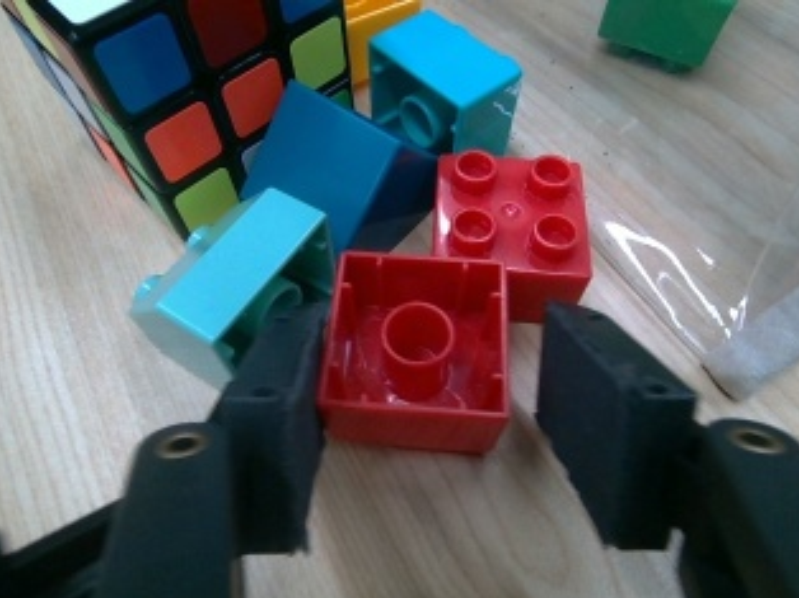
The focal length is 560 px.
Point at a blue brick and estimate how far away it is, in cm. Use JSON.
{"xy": [444, 80], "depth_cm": 11.9}
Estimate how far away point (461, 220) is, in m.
0.113
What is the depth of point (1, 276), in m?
0.133
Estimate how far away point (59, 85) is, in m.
0.129
